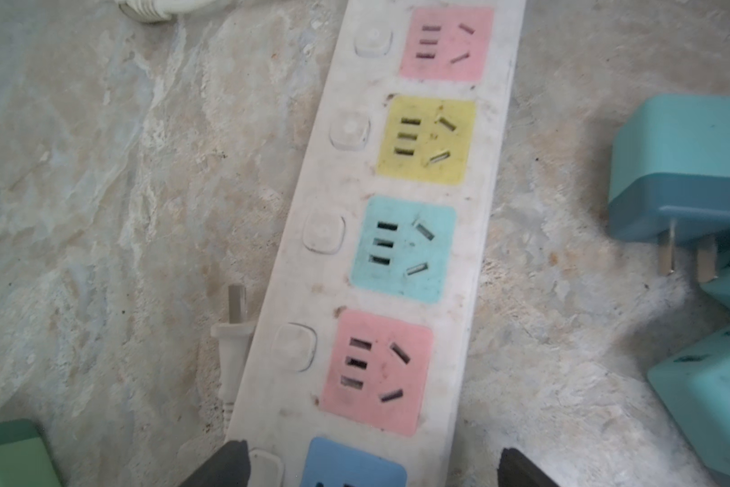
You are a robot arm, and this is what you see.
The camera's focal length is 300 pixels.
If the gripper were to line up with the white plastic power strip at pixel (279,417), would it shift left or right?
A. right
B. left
B
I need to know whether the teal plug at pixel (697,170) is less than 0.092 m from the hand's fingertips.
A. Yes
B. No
B
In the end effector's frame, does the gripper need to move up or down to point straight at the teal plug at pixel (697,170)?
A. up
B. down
A
